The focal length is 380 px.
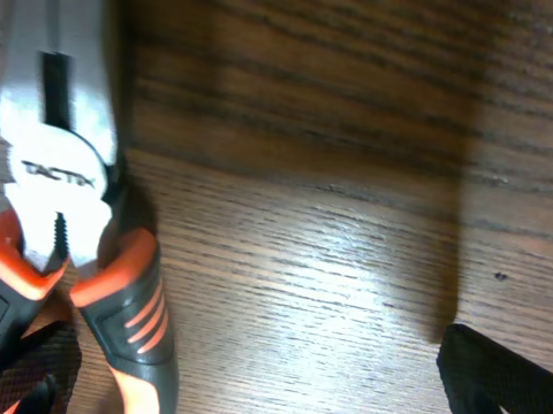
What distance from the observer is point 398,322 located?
0.099 m

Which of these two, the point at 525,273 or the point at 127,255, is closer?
the point at 127,255

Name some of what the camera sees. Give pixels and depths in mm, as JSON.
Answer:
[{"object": "pliers", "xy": [66, 230], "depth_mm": 69}]

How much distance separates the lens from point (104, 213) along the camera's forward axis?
6.5cm

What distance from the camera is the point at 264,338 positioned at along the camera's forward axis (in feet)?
0.333

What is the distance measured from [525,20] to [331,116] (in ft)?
0.117

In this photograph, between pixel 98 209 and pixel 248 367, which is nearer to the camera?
pixel 98 209

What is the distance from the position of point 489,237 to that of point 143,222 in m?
0.078

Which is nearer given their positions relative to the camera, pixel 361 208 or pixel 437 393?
pixel 361 208

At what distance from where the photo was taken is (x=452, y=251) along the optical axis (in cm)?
8.8

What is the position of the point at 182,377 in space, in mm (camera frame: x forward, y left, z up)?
(109, 28, -51)

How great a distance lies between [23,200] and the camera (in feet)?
0.208

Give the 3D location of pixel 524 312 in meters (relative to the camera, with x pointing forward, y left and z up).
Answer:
(0.099, -0.064, -0.027)

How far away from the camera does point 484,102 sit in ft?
0.235

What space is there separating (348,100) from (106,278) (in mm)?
57

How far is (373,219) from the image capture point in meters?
0.084

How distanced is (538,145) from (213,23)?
0.067 metres

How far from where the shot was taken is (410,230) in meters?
0.085
